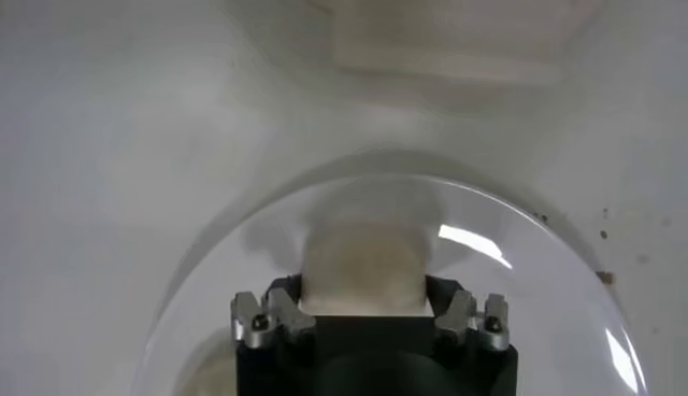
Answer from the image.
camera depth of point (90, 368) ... 0.227 m
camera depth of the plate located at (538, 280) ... 0.234 m
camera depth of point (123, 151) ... 0.244 m
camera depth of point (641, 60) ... 0.259 m
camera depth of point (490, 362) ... 0.142 m
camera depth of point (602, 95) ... 0.256 m
